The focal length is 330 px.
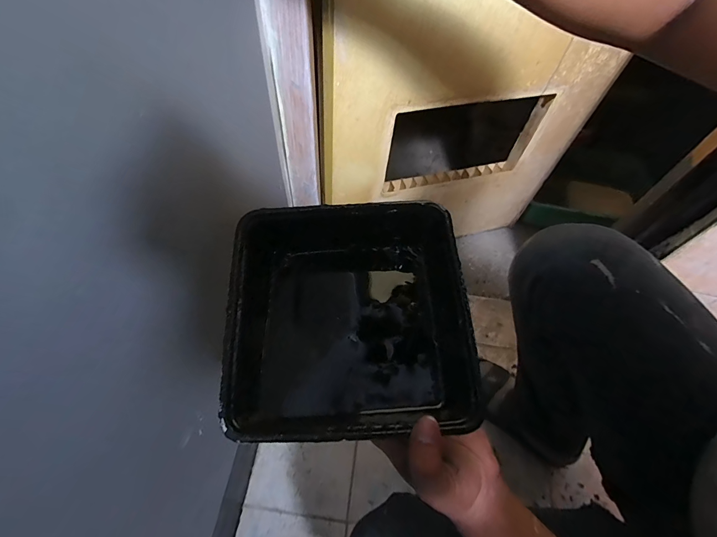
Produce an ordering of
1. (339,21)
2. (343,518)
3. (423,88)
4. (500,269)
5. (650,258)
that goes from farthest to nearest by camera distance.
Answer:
1. (500,269)
2. (343,518)
3. (423,88)
4. (339,21)
5. (650,258)

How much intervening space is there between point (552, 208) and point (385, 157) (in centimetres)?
62.9

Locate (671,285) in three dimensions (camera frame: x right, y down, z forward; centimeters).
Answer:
(35.0, 1.9, 37.4)

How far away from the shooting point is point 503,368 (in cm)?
78.3

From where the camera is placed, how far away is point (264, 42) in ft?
1.430

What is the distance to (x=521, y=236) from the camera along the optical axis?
1.122 metres

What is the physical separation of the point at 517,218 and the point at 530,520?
95.2cm

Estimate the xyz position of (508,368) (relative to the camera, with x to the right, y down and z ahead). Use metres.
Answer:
(0.353, 0.236, 0.789)

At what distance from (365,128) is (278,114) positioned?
163 mm

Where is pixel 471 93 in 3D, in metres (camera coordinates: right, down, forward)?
(0.205, -0.317, 0.607)

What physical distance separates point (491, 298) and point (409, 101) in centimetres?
59.6

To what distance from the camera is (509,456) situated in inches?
28.15

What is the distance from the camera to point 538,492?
26.99 inches

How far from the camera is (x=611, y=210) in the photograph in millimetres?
1036

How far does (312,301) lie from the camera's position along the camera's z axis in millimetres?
355

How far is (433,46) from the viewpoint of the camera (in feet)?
1.706

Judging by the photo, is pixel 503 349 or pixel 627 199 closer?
pixel 503 349

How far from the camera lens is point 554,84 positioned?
65.1 centimetres

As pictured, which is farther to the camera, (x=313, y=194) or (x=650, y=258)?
(x=313, y=194)

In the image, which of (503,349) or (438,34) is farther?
(503,349)

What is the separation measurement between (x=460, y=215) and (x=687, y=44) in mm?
673

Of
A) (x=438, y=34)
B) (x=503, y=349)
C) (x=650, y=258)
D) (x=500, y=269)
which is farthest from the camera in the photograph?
(x=500, y=269)

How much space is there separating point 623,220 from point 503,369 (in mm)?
395
